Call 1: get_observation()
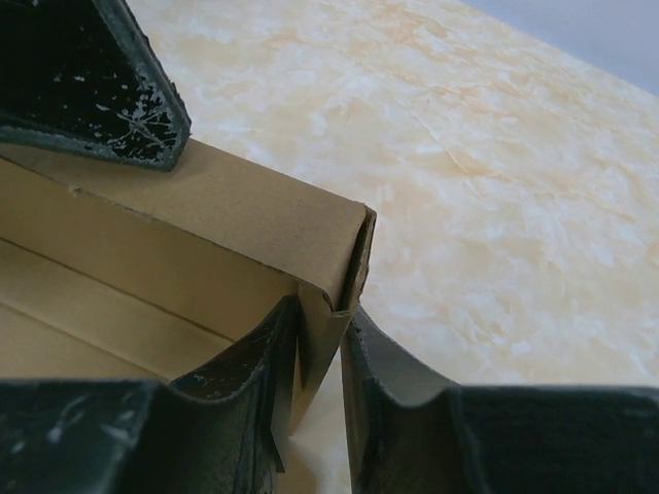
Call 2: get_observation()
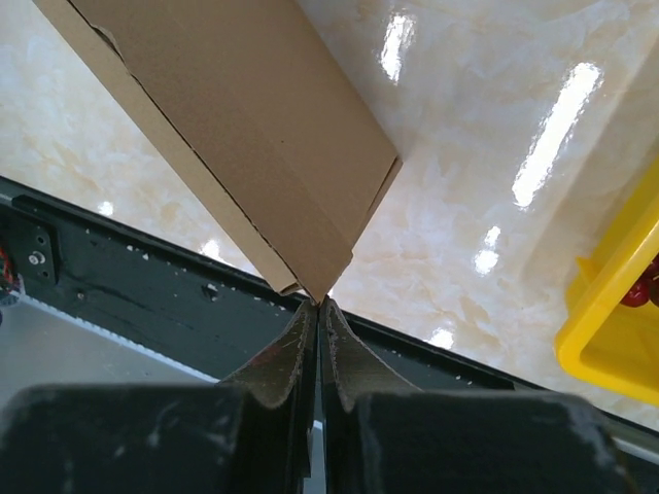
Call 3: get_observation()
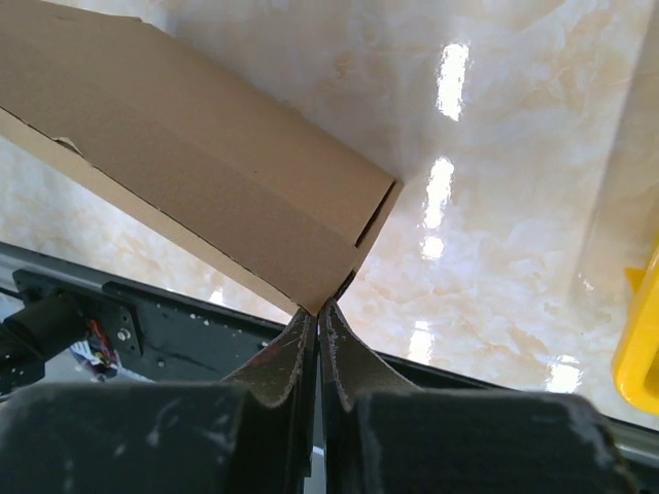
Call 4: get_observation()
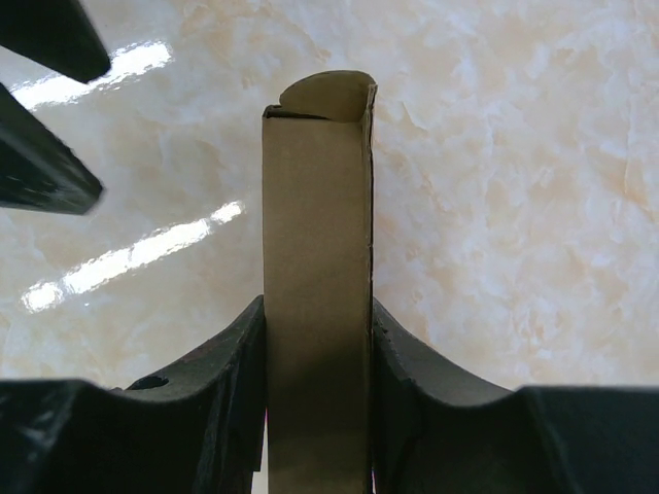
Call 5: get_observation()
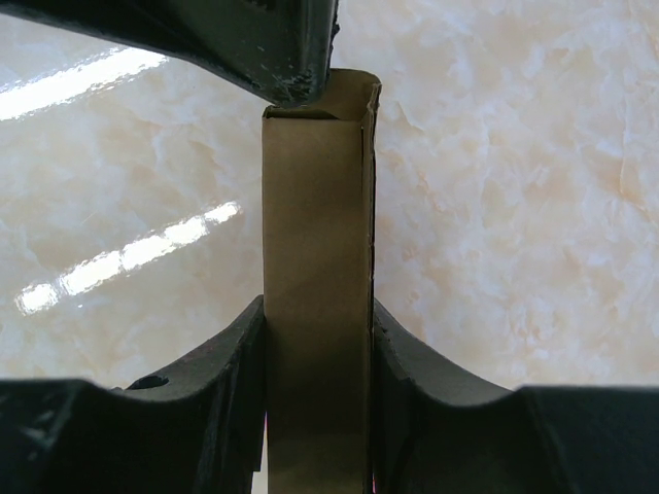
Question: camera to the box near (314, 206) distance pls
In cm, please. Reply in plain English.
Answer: It's 11.7 cm away.

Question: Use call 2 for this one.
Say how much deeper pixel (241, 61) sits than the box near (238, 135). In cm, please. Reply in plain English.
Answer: 2.0 cm farther.

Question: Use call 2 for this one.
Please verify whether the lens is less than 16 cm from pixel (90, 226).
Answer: no

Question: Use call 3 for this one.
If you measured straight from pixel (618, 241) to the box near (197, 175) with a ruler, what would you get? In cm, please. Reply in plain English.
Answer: Around 22.2 cm.

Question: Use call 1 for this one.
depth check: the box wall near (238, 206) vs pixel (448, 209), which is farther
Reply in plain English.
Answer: Pixel (448, 209) is further away.

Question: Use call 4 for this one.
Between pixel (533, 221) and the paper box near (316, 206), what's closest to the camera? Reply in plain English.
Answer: The paper box near (316, 206).

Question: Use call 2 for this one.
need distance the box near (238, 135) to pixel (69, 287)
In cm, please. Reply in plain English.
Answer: Best guess: 36.2 cm.

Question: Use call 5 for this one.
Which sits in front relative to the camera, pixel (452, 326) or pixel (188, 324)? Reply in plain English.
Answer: It's pixel (188, 324).

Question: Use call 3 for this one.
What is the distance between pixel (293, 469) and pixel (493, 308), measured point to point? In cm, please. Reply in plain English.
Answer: Roughly 23.5 cm.

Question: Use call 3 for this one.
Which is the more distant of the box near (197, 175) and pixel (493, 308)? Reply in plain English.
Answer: Pixel (493, 308) is further away.

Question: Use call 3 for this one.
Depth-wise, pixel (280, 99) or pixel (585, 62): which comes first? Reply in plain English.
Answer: Going with pixel (585, 62).

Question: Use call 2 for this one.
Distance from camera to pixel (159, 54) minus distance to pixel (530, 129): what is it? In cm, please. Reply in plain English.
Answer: Just about -10.8 cm.

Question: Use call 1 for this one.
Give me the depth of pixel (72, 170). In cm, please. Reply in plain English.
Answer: Approximately 8.9 cm.

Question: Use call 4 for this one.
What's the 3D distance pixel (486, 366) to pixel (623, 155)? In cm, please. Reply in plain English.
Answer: About 19.0 cm, straight-line.

